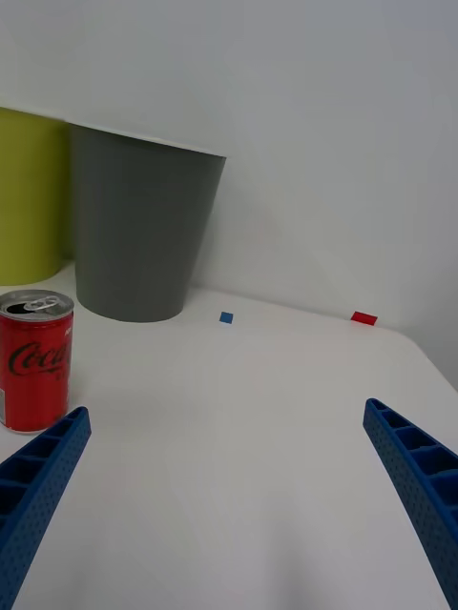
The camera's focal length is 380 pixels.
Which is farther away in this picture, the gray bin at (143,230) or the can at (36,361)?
The gray bin.

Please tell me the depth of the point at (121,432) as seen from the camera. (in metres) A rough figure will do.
0.31 metres.

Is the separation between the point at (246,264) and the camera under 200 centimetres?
Yep.

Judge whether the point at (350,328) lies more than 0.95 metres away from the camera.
Nope.

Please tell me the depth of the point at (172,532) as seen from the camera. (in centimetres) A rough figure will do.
24 centimetres.

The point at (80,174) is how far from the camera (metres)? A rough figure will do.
0.44 metres.

